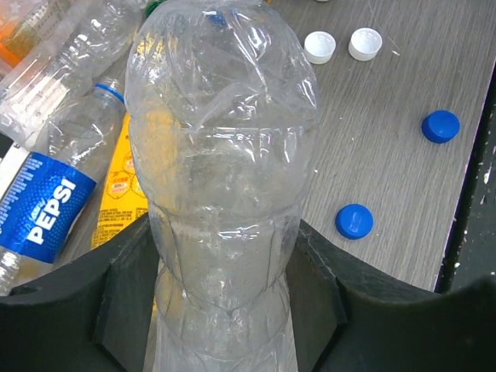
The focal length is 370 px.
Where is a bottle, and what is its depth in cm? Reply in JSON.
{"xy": [222, 103], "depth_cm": 9.3}
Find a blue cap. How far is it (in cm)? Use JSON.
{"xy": [353, 220], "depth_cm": 31.7}
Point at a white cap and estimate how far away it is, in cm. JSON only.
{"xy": [366, 41], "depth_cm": 37.2}
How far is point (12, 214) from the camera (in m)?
0.280
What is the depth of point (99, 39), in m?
0.350
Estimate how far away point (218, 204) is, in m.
0.098
